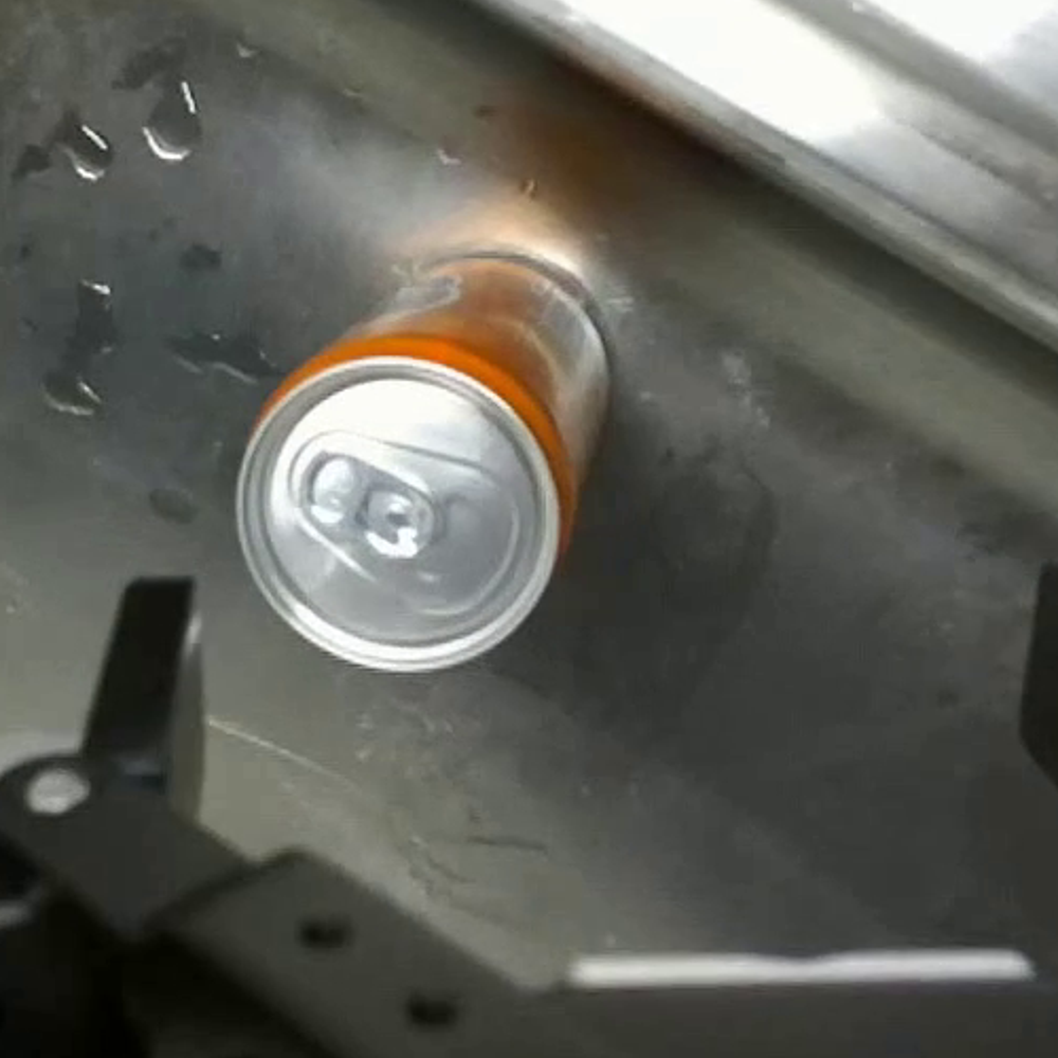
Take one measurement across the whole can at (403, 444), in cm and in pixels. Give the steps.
True size: about 5.2 cm
Endpoints: (279, 386), (572, 524)
Size in the image = sqrt((572 - 279)^2 + (524 - 386)^2) = 324 px
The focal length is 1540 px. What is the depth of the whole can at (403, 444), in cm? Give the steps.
Depth = focal length * true size / size in the image = 1540 * 5.2 / 324 = 24.7 cm
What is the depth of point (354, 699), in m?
0.381
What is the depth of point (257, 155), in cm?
34.7
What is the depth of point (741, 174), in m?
0.320
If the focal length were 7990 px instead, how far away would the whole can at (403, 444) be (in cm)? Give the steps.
Depth = focal length * true size / size in the image = 7990 * 5.2 / 324 = 128.2 cm
